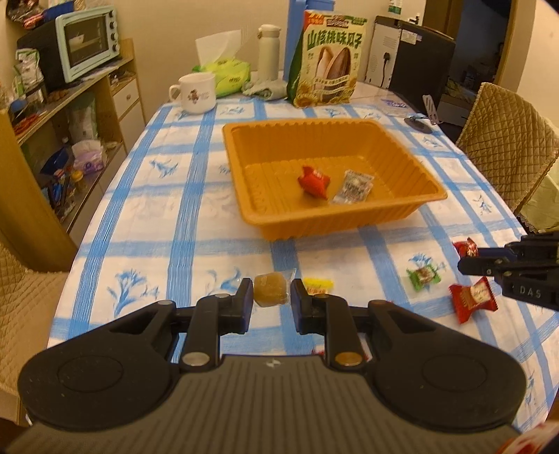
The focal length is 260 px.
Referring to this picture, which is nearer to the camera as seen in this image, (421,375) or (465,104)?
(421,375)

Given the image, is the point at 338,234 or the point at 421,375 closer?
the point at 421,375

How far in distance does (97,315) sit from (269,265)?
0.206 m

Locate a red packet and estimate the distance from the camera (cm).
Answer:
(472, 297), 23.0 cm

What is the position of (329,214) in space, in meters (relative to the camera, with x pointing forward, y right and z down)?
(0.256, 0.057, -0.007)

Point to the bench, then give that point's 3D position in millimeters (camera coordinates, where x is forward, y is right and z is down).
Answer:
(157,217), at (327, -156, -5)

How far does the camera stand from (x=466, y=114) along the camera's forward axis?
8.459 ft

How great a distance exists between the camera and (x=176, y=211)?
1.101 ft

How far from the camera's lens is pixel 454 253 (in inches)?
12.16

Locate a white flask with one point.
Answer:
(268, 52)

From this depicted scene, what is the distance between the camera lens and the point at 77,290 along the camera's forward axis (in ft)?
0.786

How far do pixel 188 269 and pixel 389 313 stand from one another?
0.236 metres

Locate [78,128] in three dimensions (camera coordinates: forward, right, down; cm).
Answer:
(88.6, -88.6, -42.2)

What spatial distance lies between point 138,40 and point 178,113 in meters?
0.901

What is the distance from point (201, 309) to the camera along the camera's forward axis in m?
0.087

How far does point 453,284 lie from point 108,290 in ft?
1.344

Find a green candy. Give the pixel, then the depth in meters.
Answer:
[423, 276], 0.267 meters

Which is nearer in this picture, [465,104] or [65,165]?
[65,165]

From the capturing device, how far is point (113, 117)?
95.4 centimetres

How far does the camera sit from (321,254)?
30.0cm

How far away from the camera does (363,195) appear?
1.130 ft
